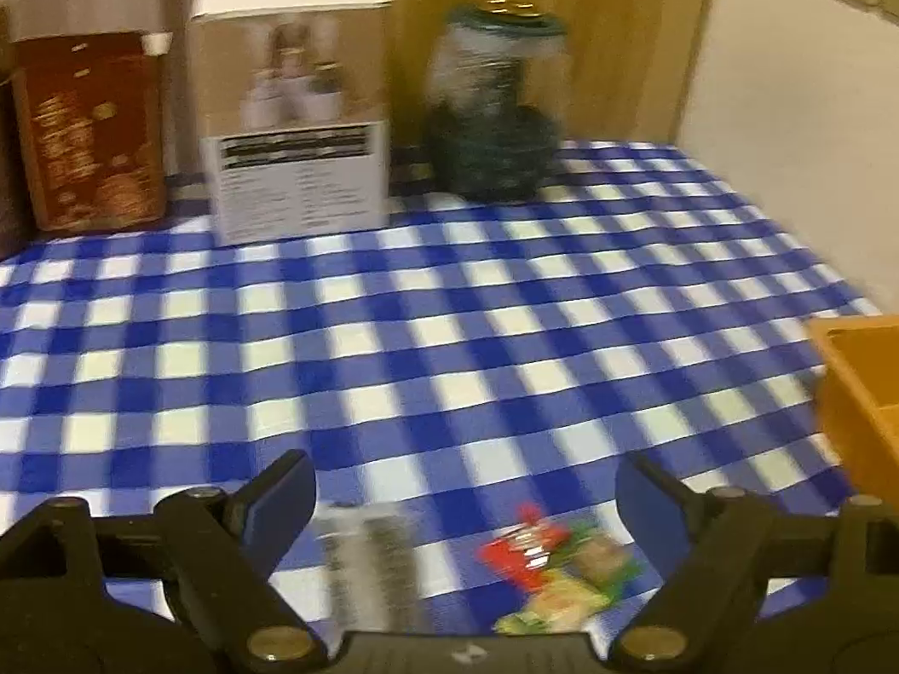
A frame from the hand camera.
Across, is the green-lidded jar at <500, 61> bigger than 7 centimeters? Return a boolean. true
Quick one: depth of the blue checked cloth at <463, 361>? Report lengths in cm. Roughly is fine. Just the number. 39
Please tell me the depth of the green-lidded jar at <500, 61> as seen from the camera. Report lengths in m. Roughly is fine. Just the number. 0.48
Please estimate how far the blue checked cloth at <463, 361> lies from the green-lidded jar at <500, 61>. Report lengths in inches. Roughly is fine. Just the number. 10
